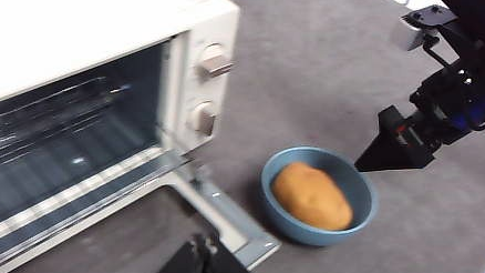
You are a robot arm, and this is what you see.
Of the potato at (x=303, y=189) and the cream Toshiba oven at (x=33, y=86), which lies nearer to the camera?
the cream Toshiba oven
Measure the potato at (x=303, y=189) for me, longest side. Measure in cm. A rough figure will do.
9cm
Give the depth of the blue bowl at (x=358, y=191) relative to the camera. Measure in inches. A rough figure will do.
22in
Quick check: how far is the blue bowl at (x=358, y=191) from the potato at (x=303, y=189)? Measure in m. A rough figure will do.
0.07m
